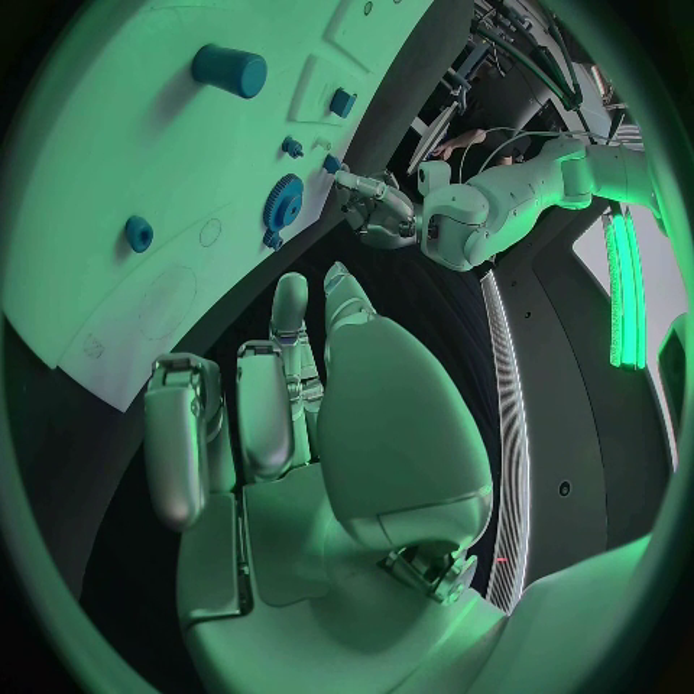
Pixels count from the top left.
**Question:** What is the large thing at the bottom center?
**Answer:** A robot hand

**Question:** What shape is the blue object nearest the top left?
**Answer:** A cylinder

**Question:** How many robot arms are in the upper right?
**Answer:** One

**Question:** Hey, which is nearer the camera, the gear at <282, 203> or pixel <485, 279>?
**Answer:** The gear at <282, 203>.

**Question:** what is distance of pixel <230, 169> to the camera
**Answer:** 11.2 cm.

